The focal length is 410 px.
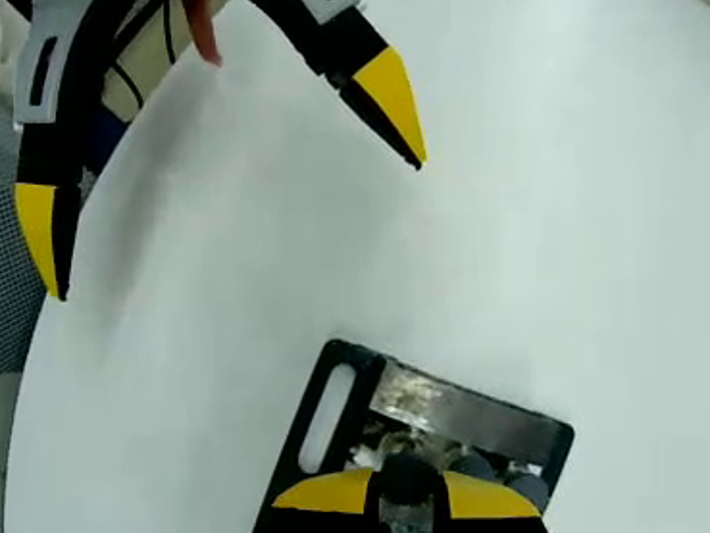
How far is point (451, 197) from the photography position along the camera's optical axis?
8.41 inches

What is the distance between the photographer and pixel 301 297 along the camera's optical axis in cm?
20.3

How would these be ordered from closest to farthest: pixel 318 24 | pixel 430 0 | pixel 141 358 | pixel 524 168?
1. pixel 318 24
2. pixel 141 358
3. pixel 524 168
4. pixel 430 0

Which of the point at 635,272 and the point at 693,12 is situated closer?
the point at 635,272

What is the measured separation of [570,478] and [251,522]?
0.555 ft

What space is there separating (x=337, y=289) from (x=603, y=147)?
0.626ft

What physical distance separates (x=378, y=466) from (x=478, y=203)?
144 millimetres

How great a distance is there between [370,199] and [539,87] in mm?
141

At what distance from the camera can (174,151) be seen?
227 millimetres

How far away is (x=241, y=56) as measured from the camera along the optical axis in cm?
24.4

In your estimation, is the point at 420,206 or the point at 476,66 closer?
the point at 420,206

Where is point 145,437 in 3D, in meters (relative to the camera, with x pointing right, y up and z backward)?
(-0.116, -0.091, -0.186)

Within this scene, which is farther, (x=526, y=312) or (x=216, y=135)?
(x=216, y=135)

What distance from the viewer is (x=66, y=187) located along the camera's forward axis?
12.6 centimetres

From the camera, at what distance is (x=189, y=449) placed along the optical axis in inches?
7.27

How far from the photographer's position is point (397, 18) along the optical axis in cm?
24.9

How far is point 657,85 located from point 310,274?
11.85 inches

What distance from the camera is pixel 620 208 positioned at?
0.689ft

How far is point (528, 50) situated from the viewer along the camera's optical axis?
0.24 m

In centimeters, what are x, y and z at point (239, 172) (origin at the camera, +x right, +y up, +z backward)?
(-6.6, 5.3, -22.1)

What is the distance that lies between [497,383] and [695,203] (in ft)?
0.65

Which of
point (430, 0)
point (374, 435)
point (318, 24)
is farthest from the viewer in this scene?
point (430, 0)

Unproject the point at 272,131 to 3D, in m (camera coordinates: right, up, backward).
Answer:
(-0.049, 0.078, -0.227)
